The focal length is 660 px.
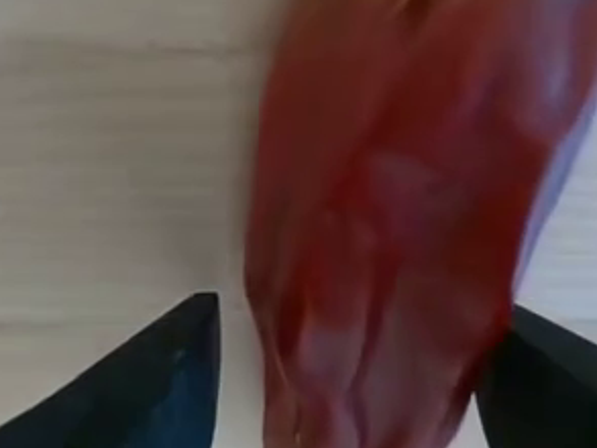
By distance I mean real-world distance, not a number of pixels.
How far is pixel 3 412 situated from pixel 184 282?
43 millimetres

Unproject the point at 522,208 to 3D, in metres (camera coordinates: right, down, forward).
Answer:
(0.030, -0.002, 0.088)

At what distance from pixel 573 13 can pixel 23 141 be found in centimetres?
8.2

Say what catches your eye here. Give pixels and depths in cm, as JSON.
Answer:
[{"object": "red chilli", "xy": [424, 147], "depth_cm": 8.7}]

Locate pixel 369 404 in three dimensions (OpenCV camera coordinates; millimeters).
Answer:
(10, 26, 97)

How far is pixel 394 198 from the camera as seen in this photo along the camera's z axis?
0.089 meters

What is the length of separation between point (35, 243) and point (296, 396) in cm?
5.0

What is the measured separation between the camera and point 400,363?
0.095 m

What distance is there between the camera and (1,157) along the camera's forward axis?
0.102 metres

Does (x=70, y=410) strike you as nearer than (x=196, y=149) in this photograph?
Yes

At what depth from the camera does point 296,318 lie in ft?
0.310

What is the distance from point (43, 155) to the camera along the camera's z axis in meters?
0.103

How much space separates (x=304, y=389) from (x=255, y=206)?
0.092 feet

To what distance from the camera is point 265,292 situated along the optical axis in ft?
0.322

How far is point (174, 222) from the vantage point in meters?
0.110

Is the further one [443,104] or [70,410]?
[443,104]

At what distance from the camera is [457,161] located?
0.285ft

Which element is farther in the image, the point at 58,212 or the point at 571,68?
the point at 58,212
